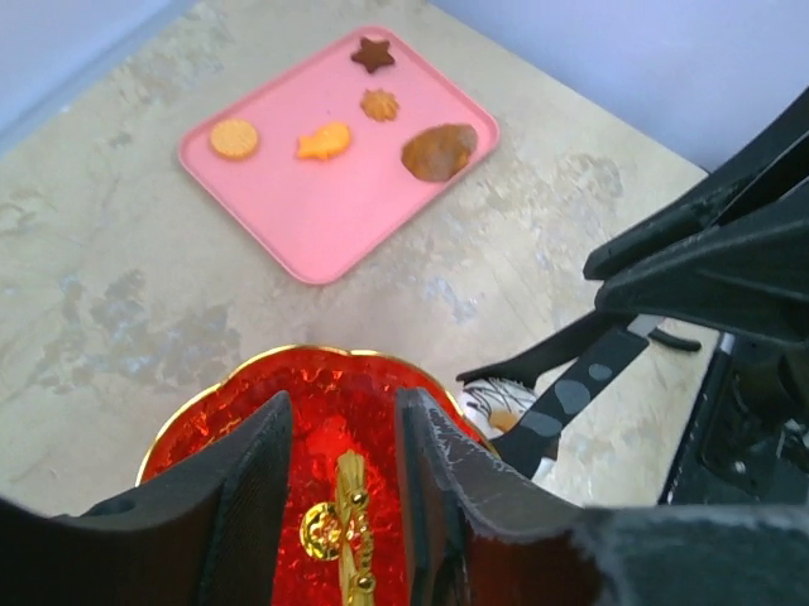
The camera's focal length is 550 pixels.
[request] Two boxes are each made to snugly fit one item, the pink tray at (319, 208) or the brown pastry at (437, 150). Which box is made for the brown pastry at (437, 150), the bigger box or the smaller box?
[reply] the smaller box
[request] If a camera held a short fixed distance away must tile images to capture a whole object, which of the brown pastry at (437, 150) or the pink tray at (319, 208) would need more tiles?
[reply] the pink tray
